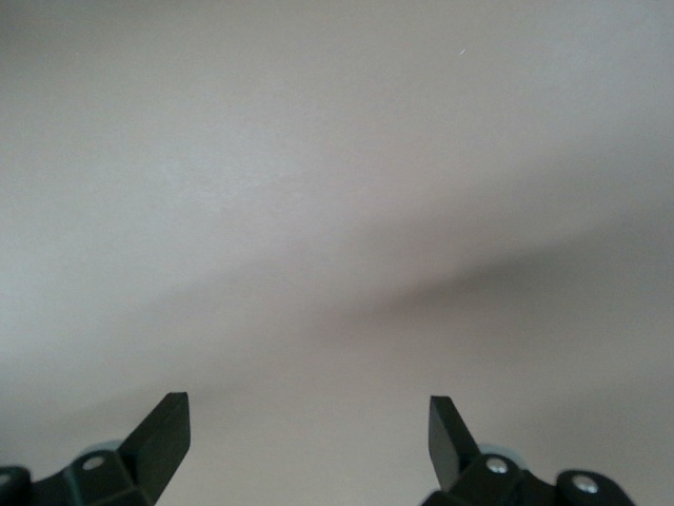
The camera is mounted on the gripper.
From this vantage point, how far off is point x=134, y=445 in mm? 113 millimetres
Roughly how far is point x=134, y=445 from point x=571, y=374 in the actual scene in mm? 398 millimetres
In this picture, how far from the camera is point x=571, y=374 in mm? 389 millimetres
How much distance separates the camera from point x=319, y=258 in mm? 389 millimetres
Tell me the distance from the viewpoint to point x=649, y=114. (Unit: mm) 345 millimetres
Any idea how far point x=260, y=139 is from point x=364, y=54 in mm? 119 millimetres
